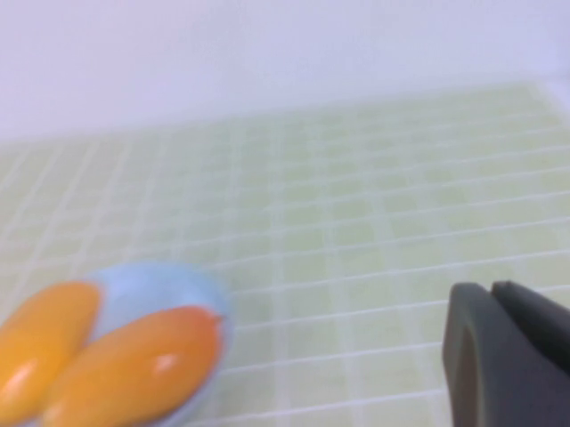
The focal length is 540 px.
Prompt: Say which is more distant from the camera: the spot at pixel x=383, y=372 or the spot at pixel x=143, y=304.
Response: The spot at pixel x=143, y=304

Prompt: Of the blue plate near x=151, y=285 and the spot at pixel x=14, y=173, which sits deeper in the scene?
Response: The spot at pixel x=14, y=173

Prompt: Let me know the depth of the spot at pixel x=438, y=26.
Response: 66.8 cm

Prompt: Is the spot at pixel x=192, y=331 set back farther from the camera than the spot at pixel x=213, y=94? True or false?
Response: False

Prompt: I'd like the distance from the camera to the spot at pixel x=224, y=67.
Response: 68.6 cm

